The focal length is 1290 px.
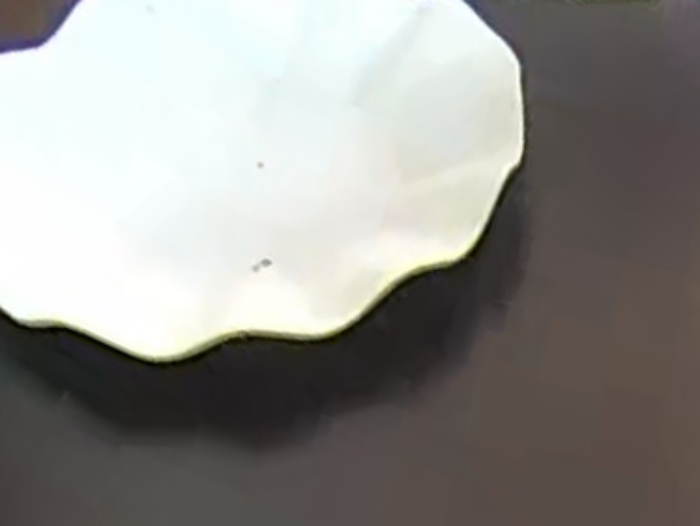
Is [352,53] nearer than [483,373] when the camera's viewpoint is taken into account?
No

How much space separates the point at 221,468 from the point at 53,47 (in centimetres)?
17.4

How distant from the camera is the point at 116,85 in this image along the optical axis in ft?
1.559

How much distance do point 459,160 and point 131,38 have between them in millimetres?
147

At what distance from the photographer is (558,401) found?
0.434 metres

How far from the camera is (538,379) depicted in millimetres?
432

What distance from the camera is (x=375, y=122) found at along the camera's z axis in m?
0.443

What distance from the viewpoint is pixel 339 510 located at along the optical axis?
0.418m

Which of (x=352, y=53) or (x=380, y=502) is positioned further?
(x=352, y=53)

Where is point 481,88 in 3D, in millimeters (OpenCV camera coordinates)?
(44, -58, 429)

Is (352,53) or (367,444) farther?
(352,53)

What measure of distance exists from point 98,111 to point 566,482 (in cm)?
21.0

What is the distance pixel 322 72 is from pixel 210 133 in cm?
4.7

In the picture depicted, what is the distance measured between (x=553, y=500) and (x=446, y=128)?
0.130 metres

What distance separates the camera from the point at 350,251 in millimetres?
409

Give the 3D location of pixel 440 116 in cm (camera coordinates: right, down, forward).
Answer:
(3.0, -4.8, 42.8)

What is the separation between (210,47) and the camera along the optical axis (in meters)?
0.483

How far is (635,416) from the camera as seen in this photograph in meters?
0.434

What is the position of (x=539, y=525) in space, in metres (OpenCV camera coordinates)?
(0.064, 0.089, 0.429)

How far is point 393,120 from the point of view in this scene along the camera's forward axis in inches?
17.32

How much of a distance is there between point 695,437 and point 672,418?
0.034 feet
